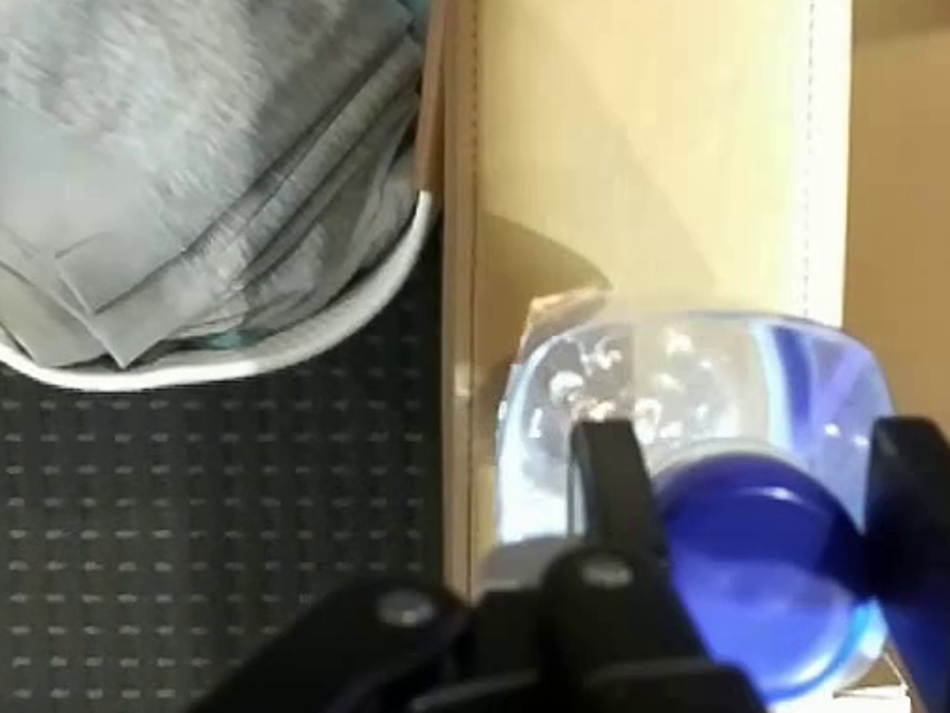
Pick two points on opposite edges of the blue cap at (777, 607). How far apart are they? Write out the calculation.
Physical size ≈ 3.0 cm
Endpoints: (743, 453), (797, 696)
Size in pixels = √((797 - 743)² + (696 - 453)²) = 249 px
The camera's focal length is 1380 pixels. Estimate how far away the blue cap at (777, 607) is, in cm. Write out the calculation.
Depth = focal length · physical size / size in pixels = 1380 · 3.0 / 249 = 16.6 cm
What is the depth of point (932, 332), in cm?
59.1
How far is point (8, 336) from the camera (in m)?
0.73
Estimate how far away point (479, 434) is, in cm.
36.6
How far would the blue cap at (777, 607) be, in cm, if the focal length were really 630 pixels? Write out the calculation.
Depth = focal length · physical size / size in pixels = 630 · 3.0 / 249 = 7.6 cm
